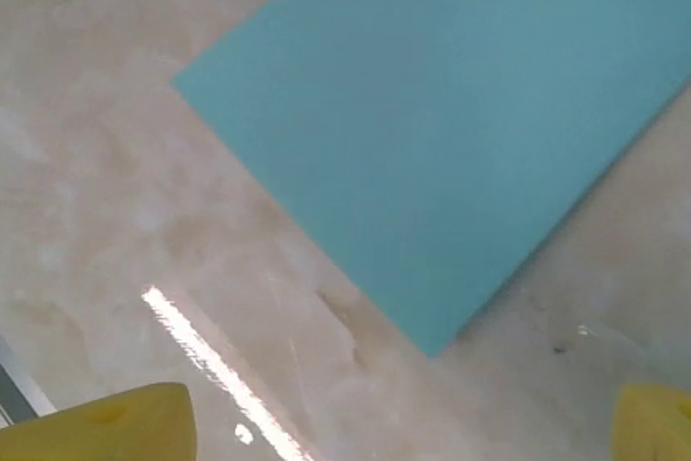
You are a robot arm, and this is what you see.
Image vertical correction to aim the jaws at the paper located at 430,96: up
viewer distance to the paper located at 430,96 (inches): 7.0
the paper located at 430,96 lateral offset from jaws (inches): right by 0.3
